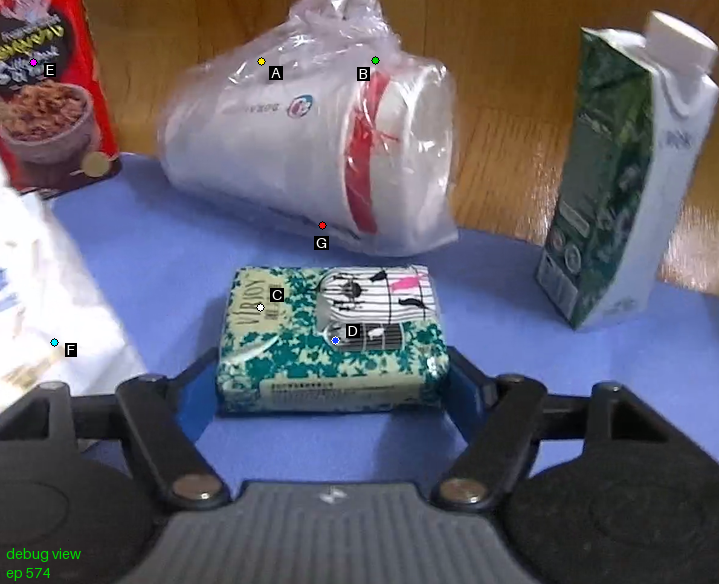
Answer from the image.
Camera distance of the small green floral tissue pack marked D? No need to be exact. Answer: 13 cm from the camera.
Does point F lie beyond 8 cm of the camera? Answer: yep
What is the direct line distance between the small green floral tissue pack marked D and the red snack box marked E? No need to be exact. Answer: Looks like 23 cm.
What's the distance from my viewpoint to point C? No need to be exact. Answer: The depth is 14 cm.
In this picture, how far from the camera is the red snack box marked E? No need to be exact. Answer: That's 18 cm.
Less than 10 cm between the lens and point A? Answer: nope
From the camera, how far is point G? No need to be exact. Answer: Point G sits about 20 cm away.
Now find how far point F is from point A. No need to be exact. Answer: That's roughly 17 cm.
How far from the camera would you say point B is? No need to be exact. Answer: Close to 20 cm.
